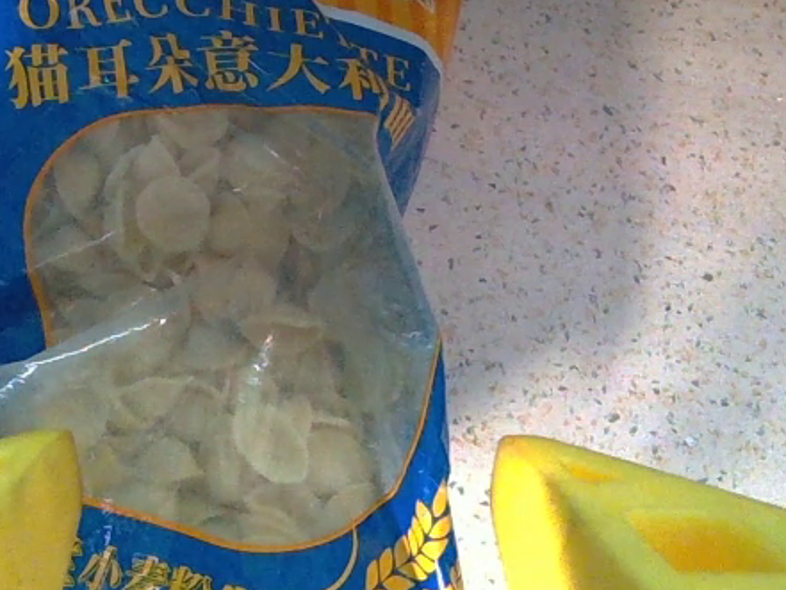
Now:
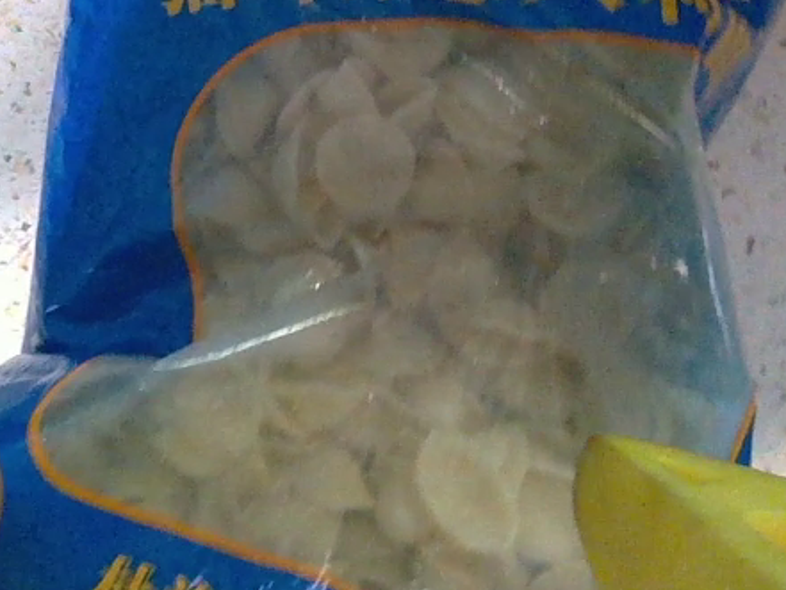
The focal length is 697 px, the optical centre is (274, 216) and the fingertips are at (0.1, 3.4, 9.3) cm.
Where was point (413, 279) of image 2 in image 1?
[216, 296]
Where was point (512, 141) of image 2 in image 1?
[276, 189]
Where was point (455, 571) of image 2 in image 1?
[267, 504]
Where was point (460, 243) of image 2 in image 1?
[248, 266]
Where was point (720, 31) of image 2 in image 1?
[390, 105]
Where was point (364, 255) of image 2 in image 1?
[178, 282]
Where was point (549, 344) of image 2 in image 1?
[318, 330]
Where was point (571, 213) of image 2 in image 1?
[322, 236]
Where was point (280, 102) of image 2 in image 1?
[106, 171]
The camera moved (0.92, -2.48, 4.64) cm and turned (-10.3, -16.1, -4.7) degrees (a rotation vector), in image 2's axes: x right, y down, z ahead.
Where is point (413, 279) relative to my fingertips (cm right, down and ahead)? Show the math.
Same point in image 1: (216, 296)
Lens distortion: small
With the camera's turn undone = (216, 296) rotated by (10.3, 16.1, 4.7) degrees = (413, 173)
Shift in y = 173 − 279 = -106 px
Pixels from centre = 173 − 216 = -43 px
Depth = (focal length × move down − pixels from centre × move ahead) ÷ shift = (697 × (-2.48) − (-43) × 4.64) ÷ (-106) = (-1728.56 − (-199.52)) ÷ (-106) = -1529.04 ÷ (-106) = 14.4 cm
Right of the camera = (x − centre x) × depth ÷ focal length = (413 − 274) × 14.4 ÷ 697 = 2.9 cm
Down from the camera = (y − centre y) × depth ÷ focal length = (279 − 216) × 14.4 ÷ 697 = 1.3 cm
Offset = (right, down, depth) − fingertips = (2.9, 1.3, 14.4) − (0.1, 3.4, 9.3) = (2.8, -2.1, 5.1) cm
Would the fingertips close on that exact spot? no
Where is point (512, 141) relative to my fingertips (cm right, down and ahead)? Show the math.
Same point in image 1: (276, 189)
Lens distortion: small
With the camera's turn undone = (276, 189) rotated by (10.3, 16.1, 4.7) degrees = (488, 65)
Shift in y = 65 − 141 = -76 px
Pixels from centre = 65 − 216 = -151 px
Depth = (focal length × move down − pixels from centre × move ahead) ÷ shift = (697 × (-2.48) − (-151) × 4.64) ÷ (-76) = (-1728.56 − (-700.64)) ÷ (-76) = -1027.92 ÷ (-76) = 13.5 cm
Right of the camera = (x − centre x) × depth ÷ focal length = (512 − 274) × 13.5 ÷ 697 = 4.6 cm
Down from the camera = (y − centre y) × depth ÷ focal length = (141 − 216) × 13.5 ÷ 697 = -1.5 cm
Offset = (right, down, depth) − fingertips = (4.6, -1.5, 13.5) − (0.1, 3.4, 9.3) = (4.5, -4.9, 4.2) cm
Would the fingertips close on that exact spot? no
